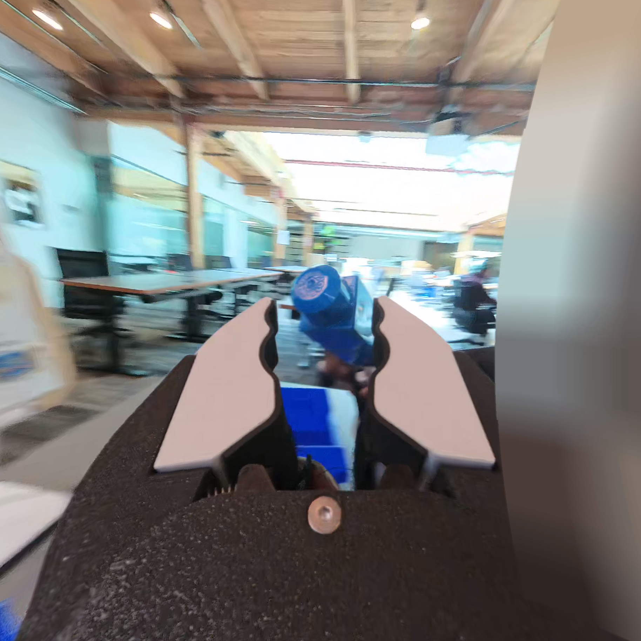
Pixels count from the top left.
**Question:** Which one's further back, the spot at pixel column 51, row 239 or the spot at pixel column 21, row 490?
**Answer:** the spot at pixel column 51, row 239

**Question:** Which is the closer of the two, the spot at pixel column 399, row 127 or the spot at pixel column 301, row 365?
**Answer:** the spot at pixel column 301, row 365

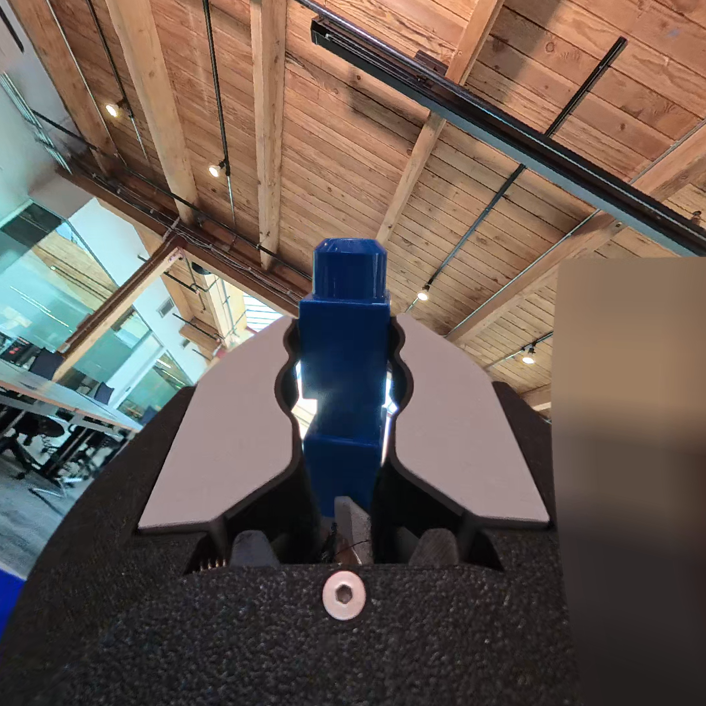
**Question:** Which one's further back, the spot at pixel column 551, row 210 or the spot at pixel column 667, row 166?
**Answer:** the spot at pixel column 551, row 210

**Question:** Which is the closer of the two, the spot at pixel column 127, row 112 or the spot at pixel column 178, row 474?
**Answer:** the spot at pixel column 178, row 474

